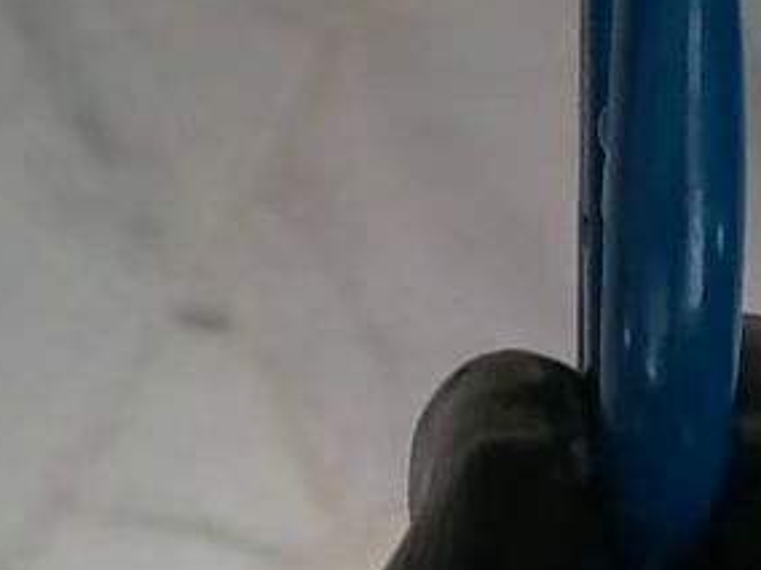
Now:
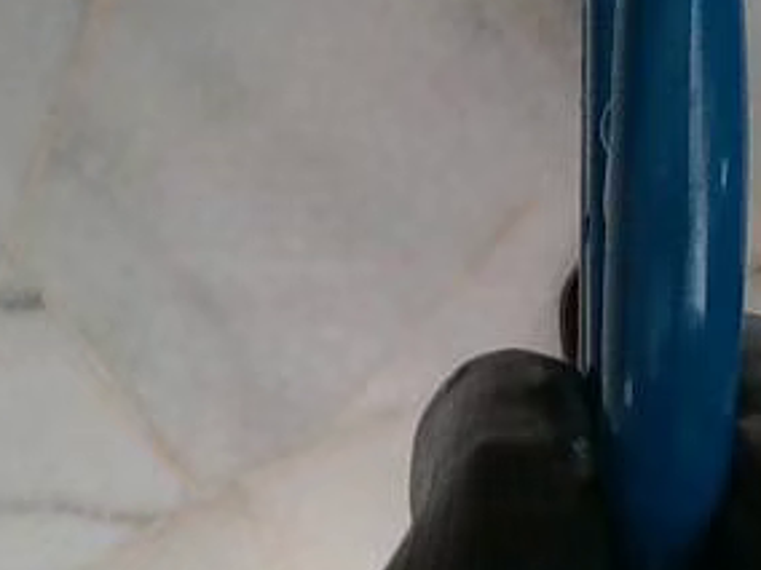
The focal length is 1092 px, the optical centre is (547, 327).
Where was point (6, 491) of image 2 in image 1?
[155, 503]
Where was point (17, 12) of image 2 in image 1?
[261, 45]
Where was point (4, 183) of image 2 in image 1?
[215, 204]
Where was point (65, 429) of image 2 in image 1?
[225, 453]
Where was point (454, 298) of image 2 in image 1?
hidden
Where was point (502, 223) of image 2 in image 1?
hidden
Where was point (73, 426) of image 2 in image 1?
[233, 451]
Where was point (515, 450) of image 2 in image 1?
on the gripper
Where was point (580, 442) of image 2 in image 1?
on the gripper
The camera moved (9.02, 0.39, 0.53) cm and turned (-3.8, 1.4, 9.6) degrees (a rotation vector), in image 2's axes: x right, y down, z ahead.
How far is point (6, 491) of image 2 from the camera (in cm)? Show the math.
In image 1: (155, 503)
Lens distortion: small
Corrected for the turn = (155, 503) rotated by (3.8, -1.4, -9.6) degrees = (158, 496)
Parallax in x = 158 - 6 = 152 px
Pixels from centre = 158 - 547 = -389 px
Depth = (focal length * move right - pixels from centre * move ahead) / parallax = (1092 * 9.02 - (-389) * 0.53) / 152 = (9849.84 - (-206.17)) / 152 = 10056.01 / 152 = 66.2 cm
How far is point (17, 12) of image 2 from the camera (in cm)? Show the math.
In image 1: (261, 45)
Lens distortion: small
Corrected for the turn = (261, 45) rotated by (3.8, -1.4, -9.6) degrees = (176, 20)
Parallax in x = 176 - 17 = 159 px
Pixels from centre = 176 - 547 = -371 px
Depth = (focal length * move right - pixels from centre * move ahead) / parallax = (1092 * 9.02 - (-371) * 0.53) / 159 = (9849.84 - (-196.63)) / 159 = 10046.47 / 159 = 63.2 cm
